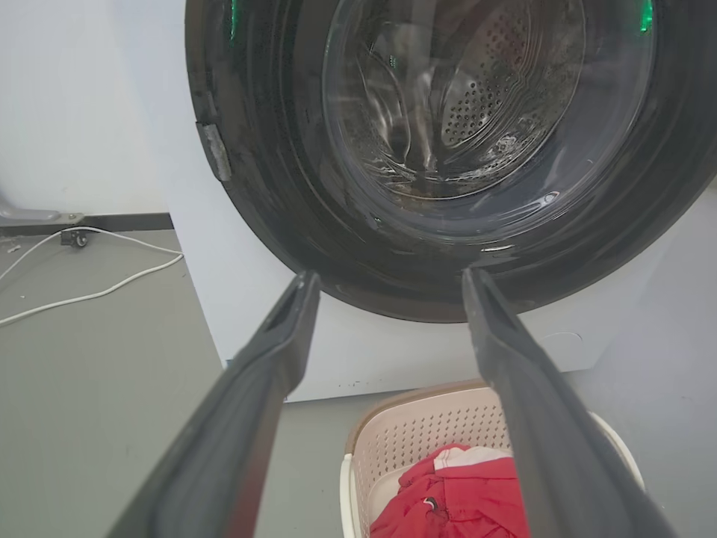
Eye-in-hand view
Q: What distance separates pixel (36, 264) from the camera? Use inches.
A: 39.4
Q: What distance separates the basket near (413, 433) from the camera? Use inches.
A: 19.9
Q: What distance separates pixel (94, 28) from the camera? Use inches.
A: 30.7
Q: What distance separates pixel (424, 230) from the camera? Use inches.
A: 16.3
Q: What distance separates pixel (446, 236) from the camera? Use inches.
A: 16.5
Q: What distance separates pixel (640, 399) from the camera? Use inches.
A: 24.2
